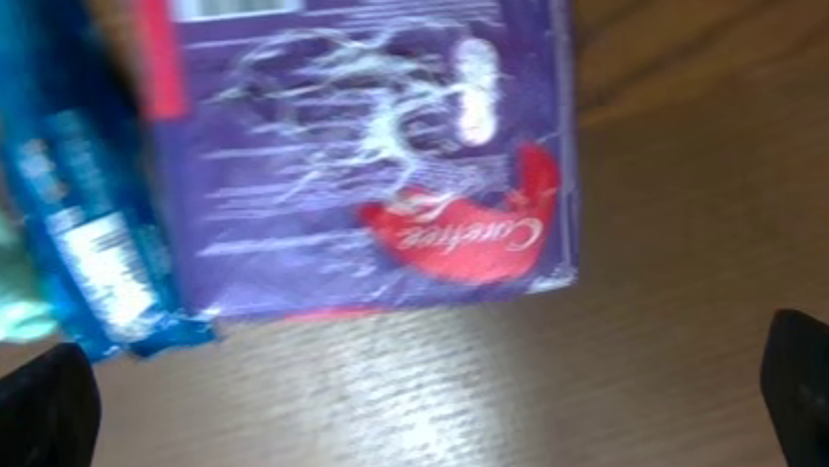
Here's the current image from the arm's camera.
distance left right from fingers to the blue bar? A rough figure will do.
left by 12 centimetres
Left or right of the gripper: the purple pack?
left
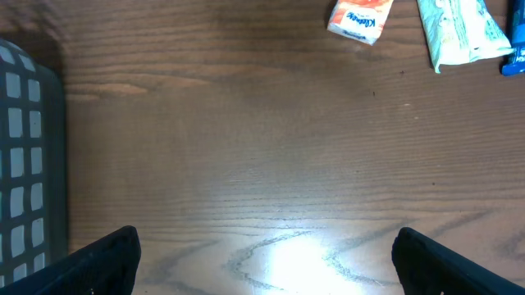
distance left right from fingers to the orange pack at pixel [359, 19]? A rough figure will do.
right by 10 centimetres
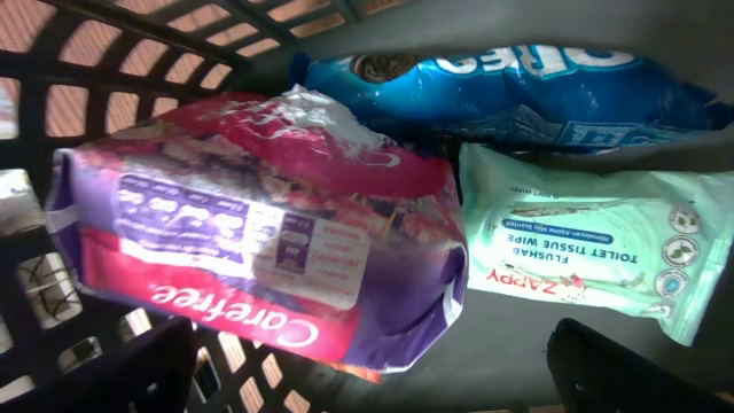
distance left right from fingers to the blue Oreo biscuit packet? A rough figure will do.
right by 6 centimetres
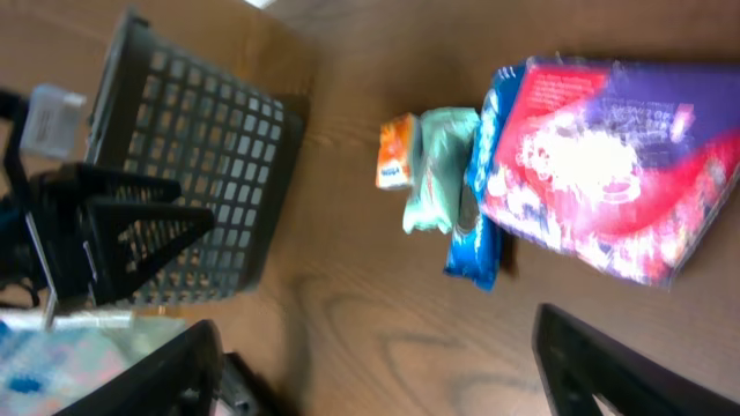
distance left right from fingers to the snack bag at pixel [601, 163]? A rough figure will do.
right by 13 centimetres
